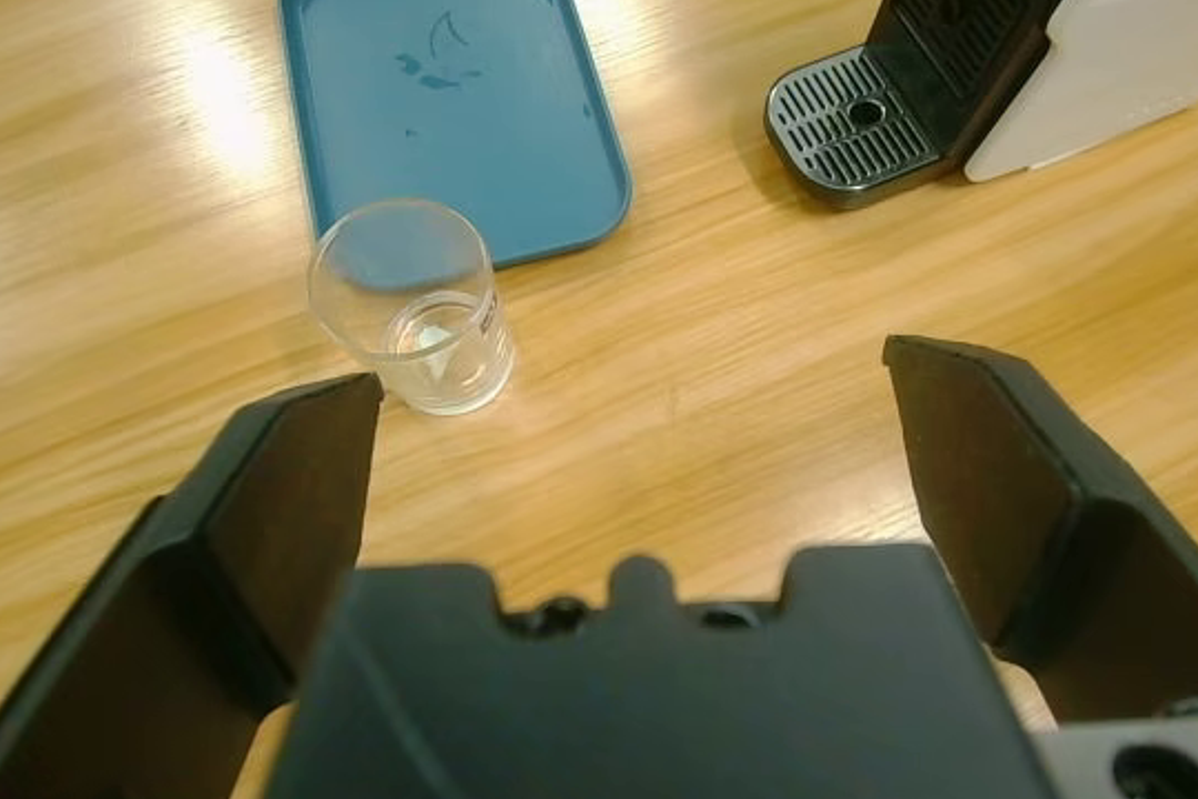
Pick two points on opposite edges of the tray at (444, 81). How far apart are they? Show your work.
Actual span ≈ 17.2 cm
Edges: (297, 129), (596, 72)
Span in the image = √((596 − 297)² + (129 − 72)²) = 304 px
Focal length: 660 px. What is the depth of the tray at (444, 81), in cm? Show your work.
Distance from the camera = focal length × actual span ÷ span in the image = 660 × 17.2 ÷ 304 = 37.3 cm
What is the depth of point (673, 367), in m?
0.342
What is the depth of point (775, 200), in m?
0.372
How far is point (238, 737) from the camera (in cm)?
8.2
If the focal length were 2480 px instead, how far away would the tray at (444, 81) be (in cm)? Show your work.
Distance from the camera = focal length × actual span ÷ span in the image = 2480 × 17.2 ÷ 304 = 140.3 cm
